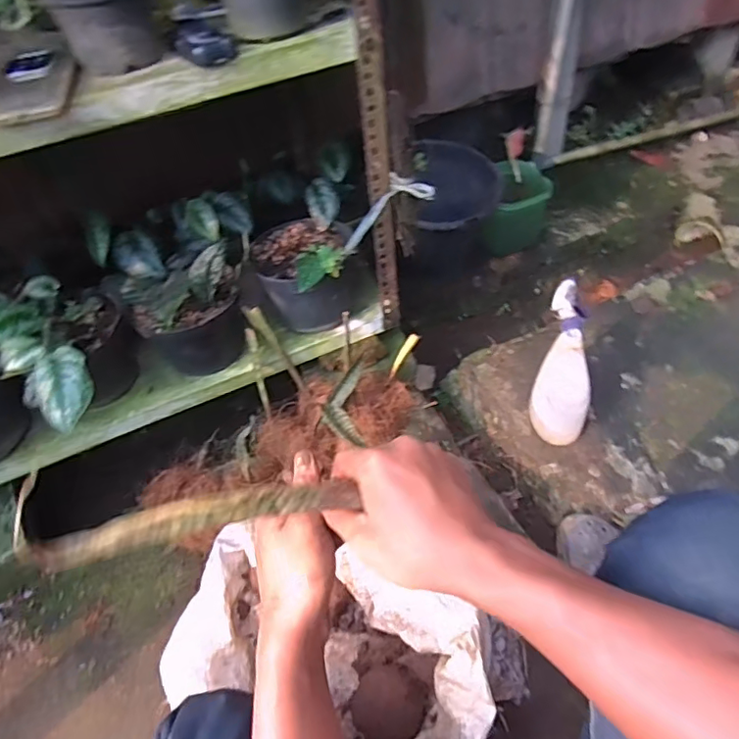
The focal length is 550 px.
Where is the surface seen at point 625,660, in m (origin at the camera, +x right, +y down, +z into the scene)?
(0.128, 0.145, 0.273)

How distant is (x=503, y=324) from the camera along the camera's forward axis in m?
1.309

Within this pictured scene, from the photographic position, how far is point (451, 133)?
131.2 cm

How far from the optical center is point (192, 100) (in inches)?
23.67

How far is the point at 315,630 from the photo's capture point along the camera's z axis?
378 millimetres

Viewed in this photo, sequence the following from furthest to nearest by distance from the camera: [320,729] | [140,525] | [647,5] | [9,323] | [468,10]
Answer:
[647,5], [468,10], [9,323], [320,729], [140,525]

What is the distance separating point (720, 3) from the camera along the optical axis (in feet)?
4.628

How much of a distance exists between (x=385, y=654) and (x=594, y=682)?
19.04 inches

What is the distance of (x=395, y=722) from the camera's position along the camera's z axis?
672 millimetres

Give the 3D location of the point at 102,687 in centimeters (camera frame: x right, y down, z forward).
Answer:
(-36.4, 43.4, 74.5)

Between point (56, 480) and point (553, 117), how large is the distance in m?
1.298

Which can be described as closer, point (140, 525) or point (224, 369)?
point (140, 525)

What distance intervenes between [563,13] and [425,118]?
0.346 meters

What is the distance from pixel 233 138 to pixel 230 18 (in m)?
0.425

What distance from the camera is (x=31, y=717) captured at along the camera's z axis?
0.727 metres

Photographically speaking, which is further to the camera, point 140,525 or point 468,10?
point 468,10

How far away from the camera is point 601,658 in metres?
0.278

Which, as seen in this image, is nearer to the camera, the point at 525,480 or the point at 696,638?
the point at 696,638

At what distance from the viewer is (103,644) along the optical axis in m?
0.785

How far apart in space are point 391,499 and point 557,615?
0.113 meters

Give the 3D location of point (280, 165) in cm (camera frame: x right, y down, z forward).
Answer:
(-17.3, -39.8, 106.4)

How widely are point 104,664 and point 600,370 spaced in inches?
37.69

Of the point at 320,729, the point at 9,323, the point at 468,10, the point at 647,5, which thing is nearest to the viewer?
the point at 320,729
